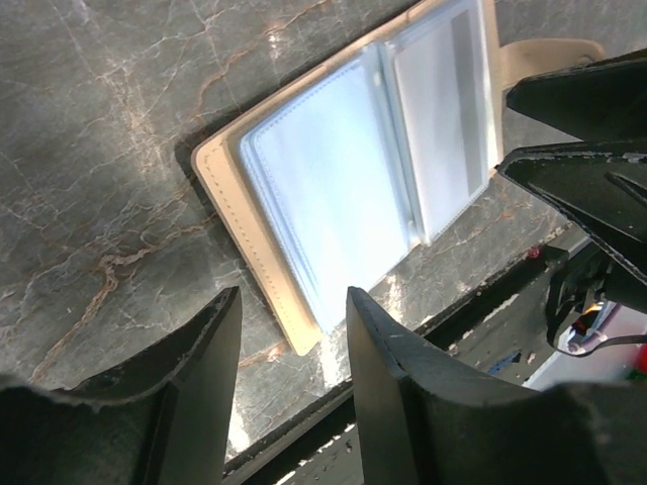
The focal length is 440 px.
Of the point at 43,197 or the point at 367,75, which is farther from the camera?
the point at 367,75

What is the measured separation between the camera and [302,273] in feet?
0.56

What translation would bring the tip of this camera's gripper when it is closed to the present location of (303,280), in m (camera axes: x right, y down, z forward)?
(0.002, -0.004, 0.022)

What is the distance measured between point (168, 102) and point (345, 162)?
0.07 m

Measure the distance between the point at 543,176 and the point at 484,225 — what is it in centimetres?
9.3

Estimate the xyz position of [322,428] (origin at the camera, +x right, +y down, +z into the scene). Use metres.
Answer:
(-0.001, 0.101, 0.236)

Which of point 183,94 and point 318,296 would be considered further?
point 318,296

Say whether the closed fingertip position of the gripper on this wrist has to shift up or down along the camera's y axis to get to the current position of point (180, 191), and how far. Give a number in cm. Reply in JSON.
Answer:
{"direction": "up", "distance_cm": 3.5}

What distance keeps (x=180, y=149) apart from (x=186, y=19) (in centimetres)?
3.6

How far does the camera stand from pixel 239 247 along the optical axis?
14.8 centimetres

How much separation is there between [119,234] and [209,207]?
0.03 meters

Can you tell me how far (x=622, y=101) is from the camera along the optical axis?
186 mm

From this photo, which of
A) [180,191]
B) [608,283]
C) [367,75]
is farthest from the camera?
[608,283]

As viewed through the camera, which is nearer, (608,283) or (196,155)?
(196,155)

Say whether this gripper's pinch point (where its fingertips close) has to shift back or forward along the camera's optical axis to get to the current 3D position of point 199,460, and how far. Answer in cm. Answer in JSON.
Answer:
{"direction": "back", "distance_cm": 6.8}

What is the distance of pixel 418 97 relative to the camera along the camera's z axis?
17.6 cm

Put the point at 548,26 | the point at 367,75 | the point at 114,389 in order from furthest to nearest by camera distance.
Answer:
the point at 548,26
the point at 367,75
the point at 114,389

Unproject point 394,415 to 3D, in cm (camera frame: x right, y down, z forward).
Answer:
(1.2, 3.0, 7.6)

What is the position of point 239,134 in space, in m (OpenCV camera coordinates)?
(-0.026, -0.033, 0.134)

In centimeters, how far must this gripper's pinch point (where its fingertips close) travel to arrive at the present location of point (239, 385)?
5.6

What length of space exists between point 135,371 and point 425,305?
19.8 cm

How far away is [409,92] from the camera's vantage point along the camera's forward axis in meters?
0.17

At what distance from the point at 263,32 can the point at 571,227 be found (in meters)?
0.31

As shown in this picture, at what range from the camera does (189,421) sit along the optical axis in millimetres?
73

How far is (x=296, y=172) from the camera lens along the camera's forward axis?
150 millimetres

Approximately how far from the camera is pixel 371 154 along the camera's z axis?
0.17m

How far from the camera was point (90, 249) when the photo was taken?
0.12m
